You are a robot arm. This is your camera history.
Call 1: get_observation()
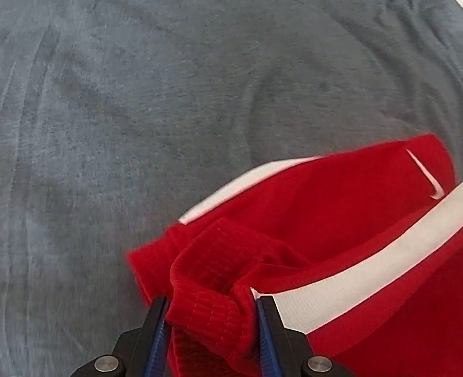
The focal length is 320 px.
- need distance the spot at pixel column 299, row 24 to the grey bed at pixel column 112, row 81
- 24.5 cm
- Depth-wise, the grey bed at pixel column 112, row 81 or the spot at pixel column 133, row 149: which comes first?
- The spot at pixel column 133, row 149
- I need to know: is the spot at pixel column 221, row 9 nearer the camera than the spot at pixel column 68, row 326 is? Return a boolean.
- False
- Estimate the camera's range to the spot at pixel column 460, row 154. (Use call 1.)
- 28.0 cm
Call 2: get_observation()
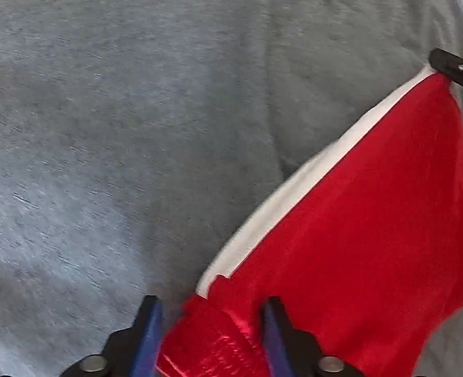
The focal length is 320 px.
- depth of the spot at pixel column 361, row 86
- 18.3 cm
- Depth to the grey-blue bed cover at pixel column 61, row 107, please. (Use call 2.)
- 11.3 cm
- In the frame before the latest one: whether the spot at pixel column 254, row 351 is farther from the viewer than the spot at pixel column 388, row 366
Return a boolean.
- False
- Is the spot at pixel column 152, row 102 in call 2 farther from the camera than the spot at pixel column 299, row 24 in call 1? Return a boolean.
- False
